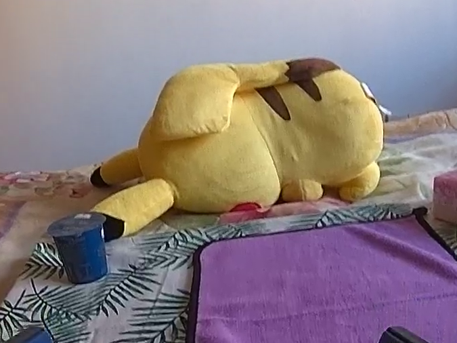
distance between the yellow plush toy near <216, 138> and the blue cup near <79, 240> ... 260 mm
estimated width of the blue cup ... 52 mm
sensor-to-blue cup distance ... 519 mm
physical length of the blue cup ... 76 mm
